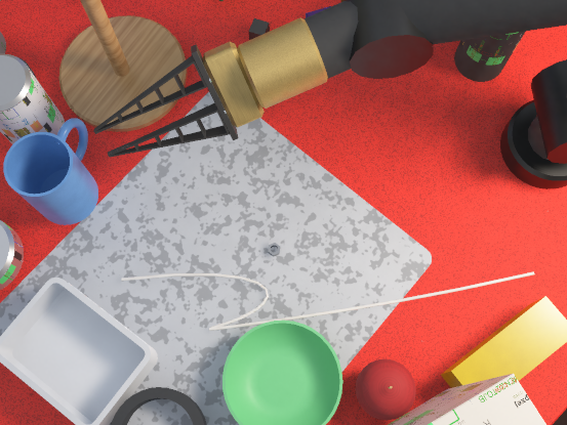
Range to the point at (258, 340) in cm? 71.7 cm
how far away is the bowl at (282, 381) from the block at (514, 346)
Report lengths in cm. 23.7 cm
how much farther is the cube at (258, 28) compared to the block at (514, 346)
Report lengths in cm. 14.4 cm
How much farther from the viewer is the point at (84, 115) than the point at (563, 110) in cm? 12.3 cm
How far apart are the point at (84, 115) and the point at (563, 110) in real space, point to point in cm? 52.2 cm
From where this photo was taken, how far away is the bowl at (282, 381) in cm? 71.6 cm
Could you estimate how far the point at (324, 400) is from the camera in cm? 70.0 cm
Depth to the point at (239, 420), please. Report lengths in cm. 67.9 cm
